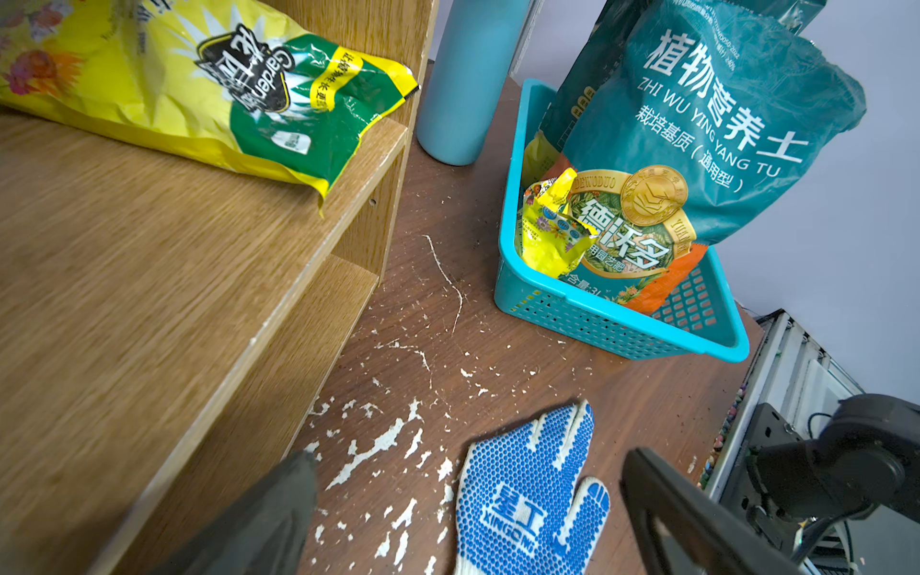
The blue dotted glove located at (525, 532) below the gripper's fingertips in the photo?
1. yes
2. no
1.
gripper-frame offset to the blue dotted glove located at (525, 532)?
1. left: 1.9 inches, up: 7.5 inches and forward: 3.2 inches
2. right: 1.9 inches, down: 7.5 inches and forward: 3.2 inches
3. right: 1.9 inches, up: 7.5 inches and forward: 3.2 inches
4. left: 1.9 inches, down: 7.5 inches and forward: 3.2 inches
2.
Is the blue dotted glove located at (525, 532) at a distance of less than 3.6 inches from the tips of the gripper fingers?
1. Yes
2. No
2.
